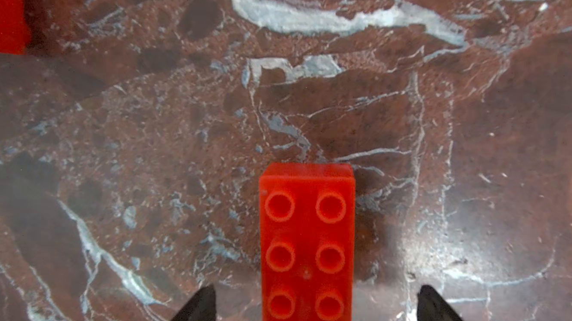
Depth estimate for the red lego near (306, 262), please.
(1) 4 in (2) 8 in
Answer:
(1)
